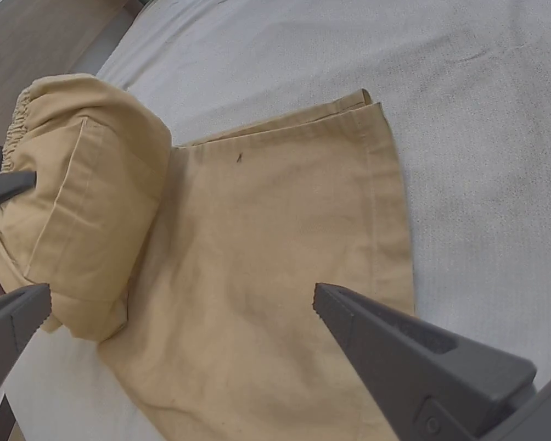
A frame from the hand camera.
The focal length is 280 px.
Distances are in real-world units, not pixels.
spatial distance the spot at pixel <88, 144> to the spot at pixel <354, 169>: 188 mm.
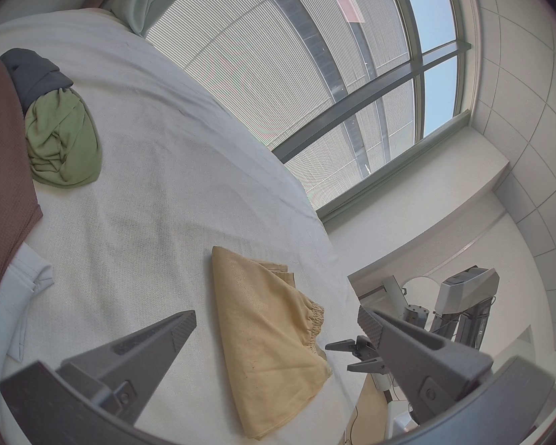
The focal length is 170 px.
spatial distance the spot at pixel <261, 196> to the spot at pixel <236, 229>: 248 mm.
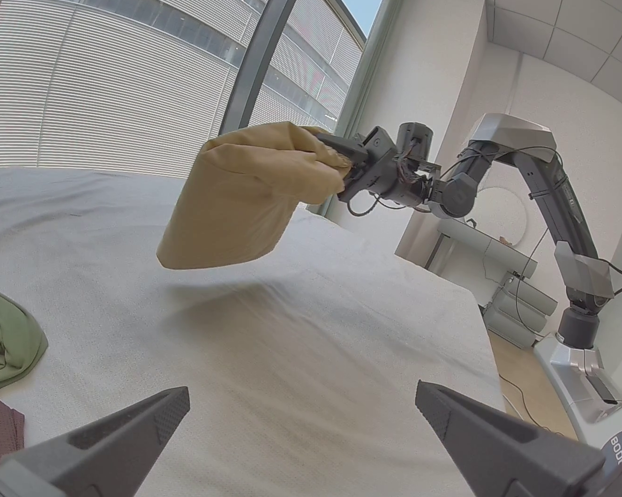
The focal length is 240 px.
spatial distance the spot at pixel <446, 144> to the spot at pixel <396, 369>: 2200 mm.
